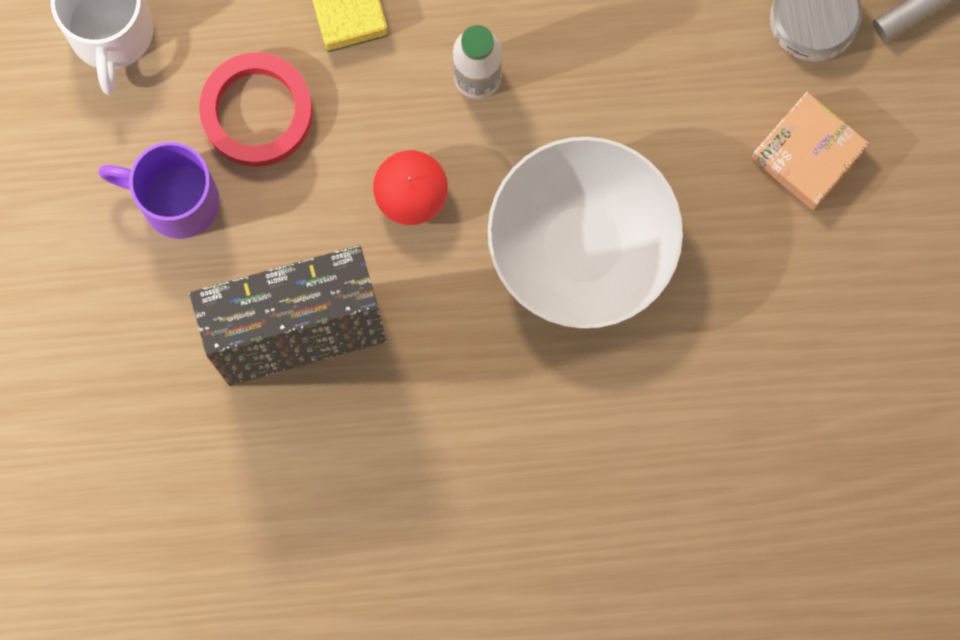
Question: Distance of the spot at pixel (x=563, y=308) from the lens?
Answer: 2.4 m

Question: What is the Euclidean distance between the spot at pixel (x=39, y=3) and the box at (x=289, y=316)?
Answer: 0.5 m

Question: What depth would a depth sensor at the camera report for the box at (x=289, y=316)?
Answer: 2.2 m

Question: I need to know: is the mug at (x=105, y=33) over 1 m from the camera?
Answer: Yes

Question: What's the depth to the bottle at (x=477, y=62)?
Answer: 2.4 m

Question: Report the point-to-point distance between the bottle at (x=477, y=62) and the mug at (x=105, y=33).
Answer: 0.4 m

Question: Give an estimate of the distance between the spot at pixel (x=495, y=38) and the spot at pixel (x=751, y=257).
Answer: 0.3 m

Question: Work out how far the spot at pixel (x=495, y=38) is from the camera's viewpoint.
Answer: 2.4 m

